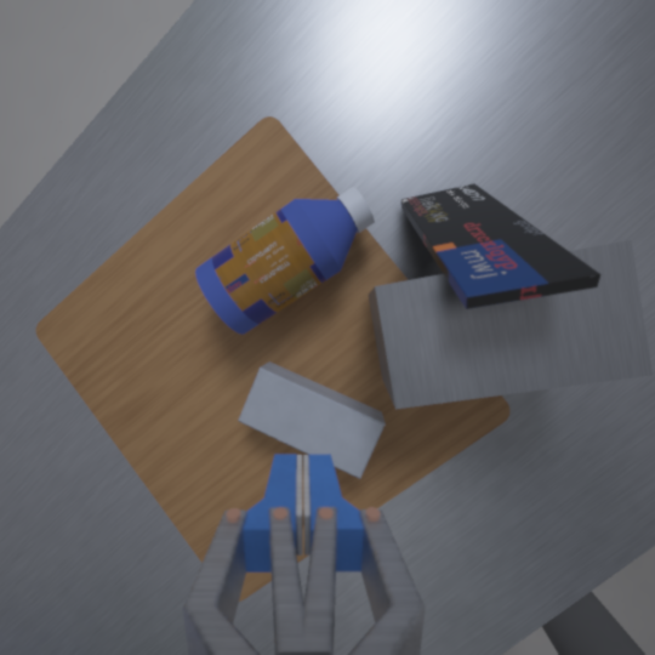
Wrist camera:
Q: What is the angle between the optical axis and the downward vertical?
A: 5 degrees.
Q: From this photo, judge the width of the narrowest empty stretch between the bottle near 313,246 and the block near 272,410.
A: 2.8 centimeters.
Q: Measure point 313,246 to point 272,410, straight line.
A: 12.5 centimeters.
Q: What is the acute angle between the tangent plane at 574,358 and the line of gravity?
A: 90 degrees.
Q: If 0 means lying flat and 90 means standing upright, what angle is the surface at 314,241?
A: 17 degrees.
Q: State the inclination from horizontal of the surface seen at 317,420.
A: 0 degrees.
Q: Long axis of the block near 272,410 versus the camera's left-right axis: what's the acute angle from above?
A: 23 degrees.
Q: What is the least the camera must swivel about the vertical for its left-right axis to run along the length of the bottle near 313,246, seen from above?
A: 32 degrees.
